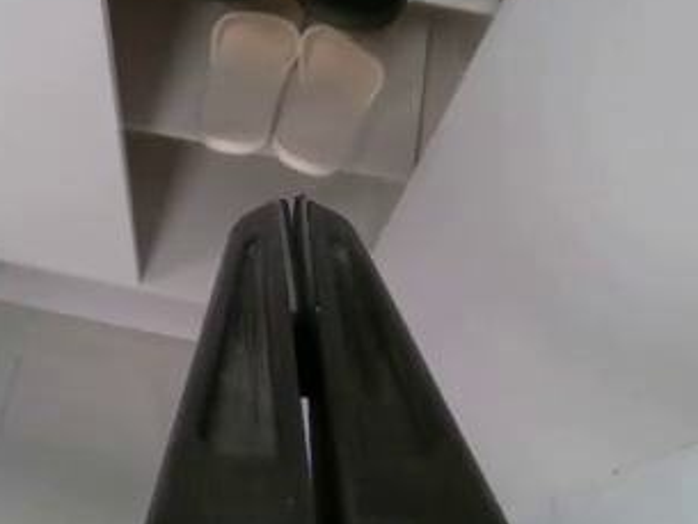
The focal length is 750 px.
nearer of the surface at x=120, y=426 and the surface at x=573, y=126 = the surface at x=573, y=126
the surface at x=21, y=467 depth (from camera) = 996 millimetres
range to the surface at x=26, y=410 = 1029 millimetres
